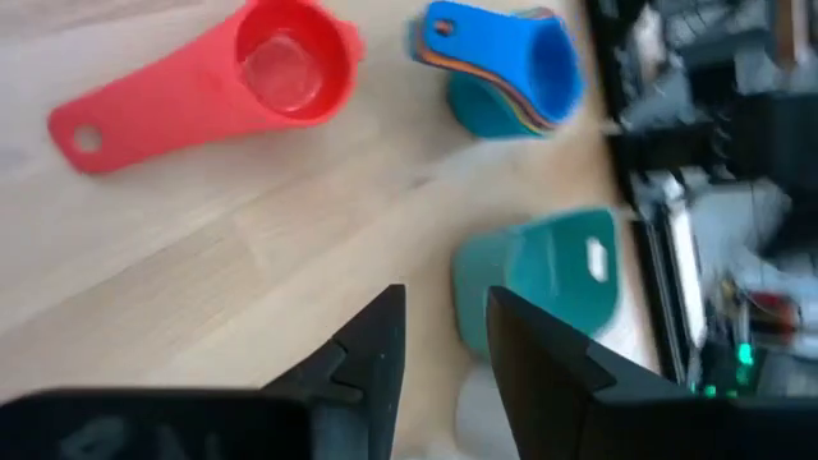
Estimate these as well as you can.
- Suppose the photo fades out column by column, beginning on the right. Is the red measuring cup at column 276, row 64 gone before the middle of the picture?
- No
- Of the gripper's right or left sides in the wrist camera view, which one lacks the red measuring cup at column 276, row 64?
- Right
